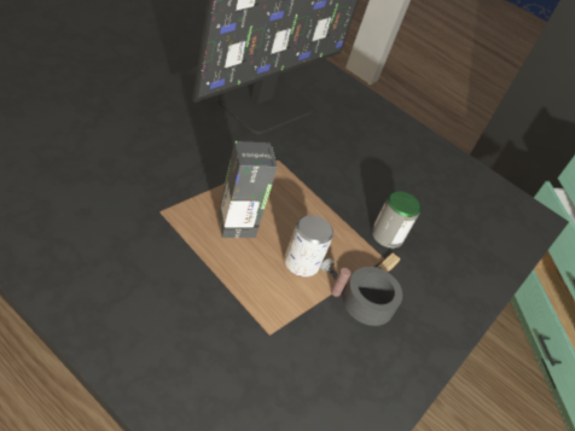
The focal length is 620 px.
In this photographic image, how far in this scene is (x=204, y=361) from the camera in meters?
1.064

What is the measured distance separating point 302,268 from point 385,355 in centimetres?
22.8

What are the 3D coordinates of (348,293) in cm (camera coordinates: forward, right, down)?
(119.8, 11.8, 15.2)

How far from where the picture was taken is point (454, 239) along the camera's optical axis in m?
1.424

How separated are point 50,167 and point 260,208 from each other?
45.3 centimetres

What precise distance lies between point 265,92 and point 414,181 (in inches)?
17.37

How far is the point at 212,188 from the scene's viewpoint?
135.1 cm

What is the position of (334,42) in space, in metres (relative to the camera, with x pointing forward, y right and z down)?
(1.623, 0.123, -0.457)

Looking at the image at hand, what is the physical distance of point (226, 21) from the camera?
4.187 ft

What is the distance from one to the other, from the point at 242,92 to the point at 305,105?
169 millimetres

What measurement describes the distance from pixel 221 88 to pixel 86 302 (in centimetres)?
59.0

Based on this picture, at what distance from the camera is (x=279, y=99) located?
1.621 m

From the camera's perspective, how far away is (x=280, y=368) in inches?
42.89

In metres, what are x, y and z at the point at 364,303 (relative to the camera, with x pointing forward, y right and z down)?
(1.170, 0.145, 0.166)

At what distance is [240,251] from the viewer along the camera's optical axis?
1248mm

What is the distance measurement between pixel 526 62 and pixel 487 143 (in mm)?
390

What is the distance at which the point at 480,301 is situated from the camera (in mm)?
1312

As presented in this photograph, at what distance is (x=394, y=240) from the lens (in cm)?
133.3
